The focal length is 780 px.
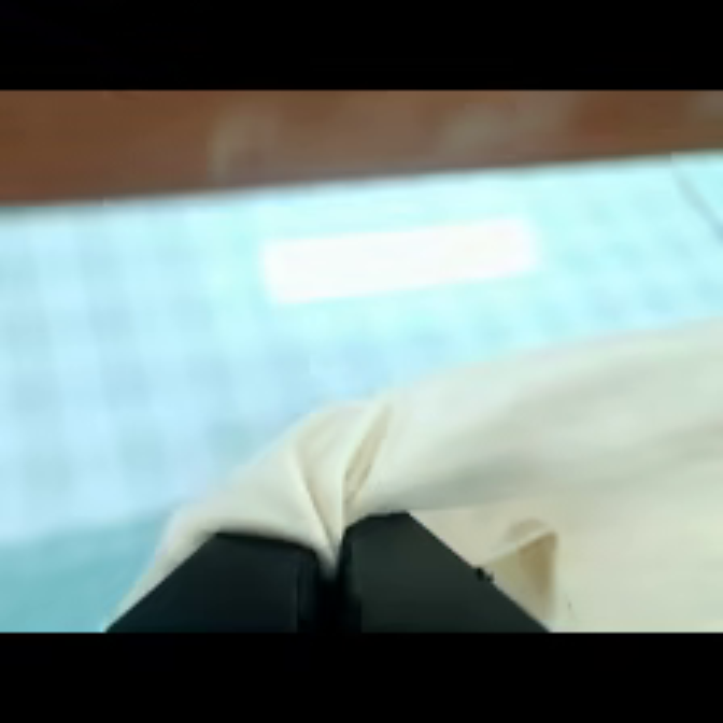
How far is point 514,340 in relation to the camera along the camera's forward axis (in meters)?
0.80

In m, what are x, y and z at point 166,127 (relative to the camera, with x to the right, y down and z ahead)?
(-0.167, -0.242, 0.761)

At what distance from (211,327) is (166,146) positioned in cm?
19.9

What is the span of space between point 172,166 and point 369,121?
8.47 inches

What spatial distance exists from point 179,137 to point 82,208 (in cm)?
11.9

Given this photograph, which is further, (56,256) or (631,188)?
(631,188)

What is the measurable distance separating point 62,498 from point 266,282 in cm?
28.5

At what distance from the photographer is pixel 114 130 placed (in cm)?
74.5

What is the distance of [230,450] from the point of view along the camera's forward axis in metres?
0.67

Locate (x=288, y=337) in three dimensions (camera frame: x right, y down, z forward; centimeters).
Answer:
(-4.6, -3.5, 74.2)

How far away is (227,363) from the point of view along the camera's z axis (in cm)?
71.0

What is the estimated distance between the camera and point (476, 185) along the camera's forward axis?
899mm

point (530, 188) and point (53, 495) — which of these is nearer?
point (53, 495)

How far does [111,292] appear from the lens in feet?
2.34

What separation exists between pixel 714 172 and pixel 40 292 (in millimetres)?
849

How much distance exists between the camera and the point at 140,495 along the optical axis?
2.048ft

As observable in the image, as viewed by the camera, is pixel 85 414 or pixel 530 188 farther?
pixel 530 188

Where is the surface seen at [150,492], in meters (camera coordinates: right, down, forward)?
(-0.151, 0.096, 0.627)

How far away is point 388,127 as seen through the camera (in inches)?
33.39

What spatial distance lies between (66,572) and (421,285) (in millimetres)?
444

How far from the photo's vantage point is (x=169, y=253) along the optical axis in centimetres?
75.2
